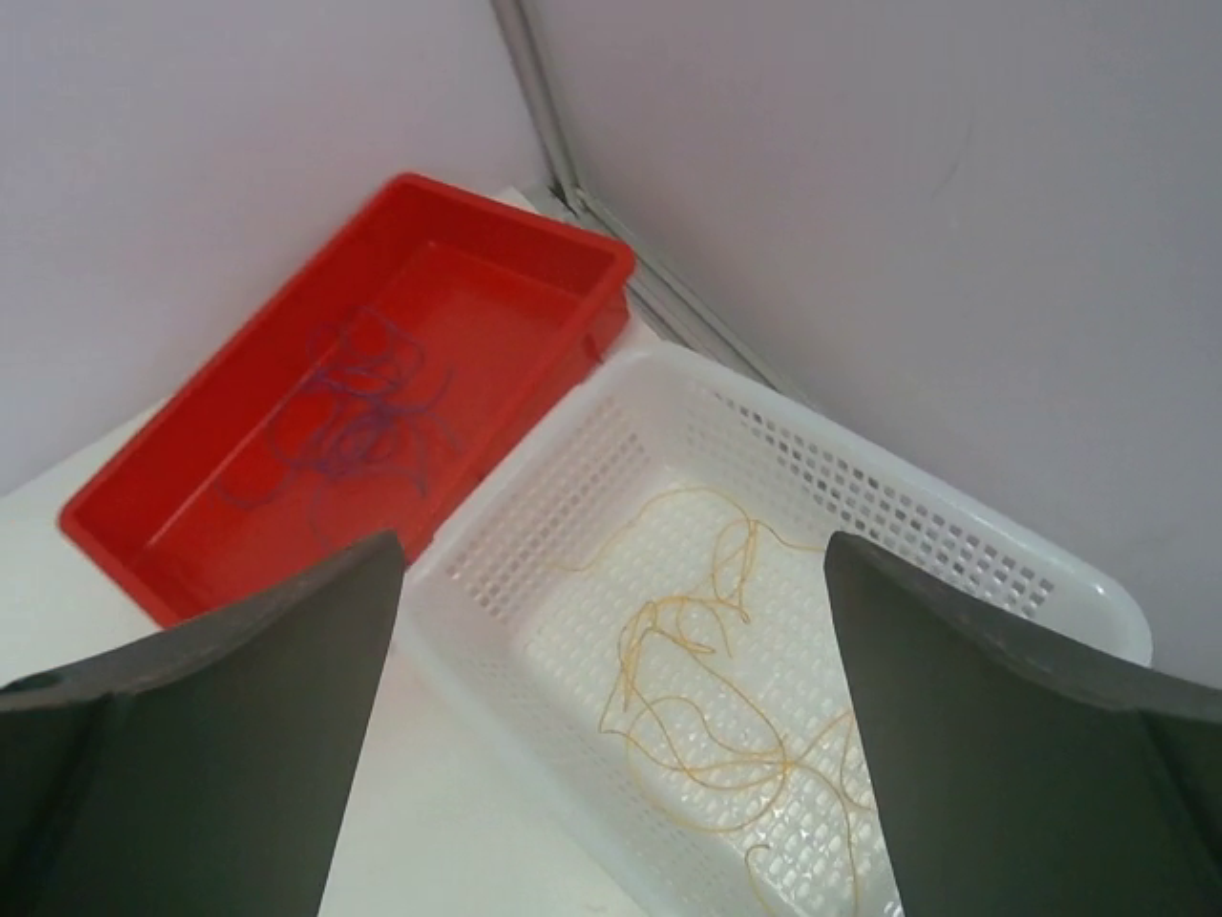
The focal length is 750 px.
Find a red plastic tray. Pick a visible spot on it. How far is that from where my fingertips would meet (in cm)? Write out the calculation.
Where the fingertips would meet: at (606, 556), depth ≈ 14.9 cm
Red plastic tray: at (472, 300), depth ≈ 71.5 cm
Forward = object depth - fingertip depth = 71.5 - 14.9 = 56.6 cm
Right of the fingertips ≈ -13.4 cm
Down from the fingertips ≈ -17.8 cm
Straight-line distance = √(forward² + right² + down²) = √(56.6² + (-13.4)² + (-17.8)²) = 60.8 cm
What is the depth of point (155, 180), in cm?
62.0
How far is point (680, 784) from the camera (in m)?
0.455
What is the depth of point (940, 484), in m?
0.409
